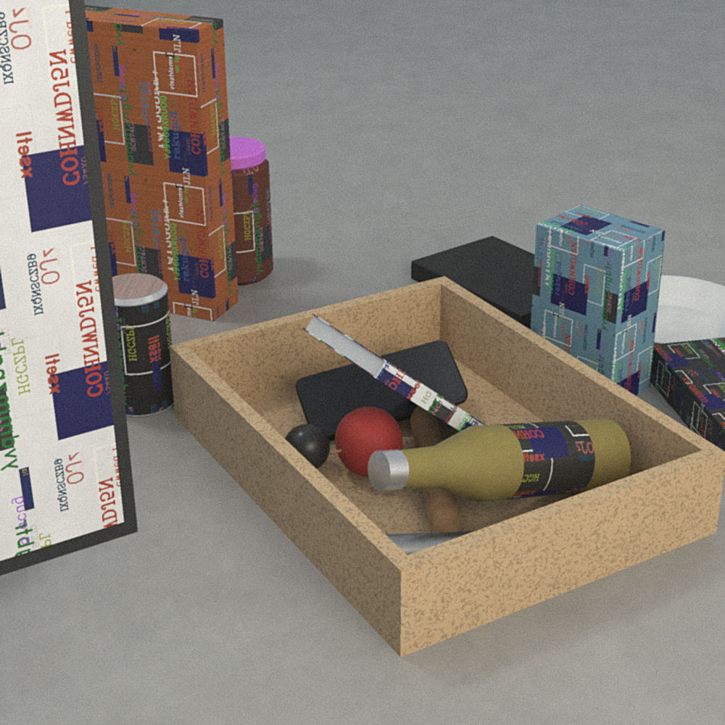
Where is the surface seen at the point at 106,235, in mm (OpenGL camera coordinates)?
(-150, 74, -789)

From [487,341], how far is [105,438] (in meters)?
0.537

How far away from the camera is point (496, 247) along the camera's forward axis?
1.564m

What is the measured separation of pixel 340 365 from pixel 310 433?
0.181 m

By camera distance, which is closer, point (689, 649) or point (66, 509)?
point (66, 509)

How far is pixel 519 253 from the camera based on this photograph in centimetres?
154.8

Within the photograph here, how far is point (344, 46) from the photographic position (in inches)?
97.49

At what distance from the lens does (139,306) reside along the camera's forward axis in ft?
3.963

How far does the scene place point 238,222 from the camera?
1.487 m

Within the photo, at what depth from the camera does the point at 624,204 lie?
1746mm

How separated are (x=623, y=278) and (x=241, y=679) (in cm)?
50.8

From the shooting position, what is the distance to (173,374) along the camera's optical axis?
48.75 inches

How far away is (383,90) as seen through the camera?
2.216 metres

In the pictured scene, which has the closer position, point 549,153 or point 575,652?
point 575,652

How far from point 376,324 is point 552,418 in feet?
0.674

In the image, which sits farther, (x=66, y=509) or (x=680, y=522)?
(x=680, y=522)

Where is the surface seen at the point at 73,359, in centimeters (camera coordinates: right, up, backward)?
(-17.3, 0.2, -81.0)
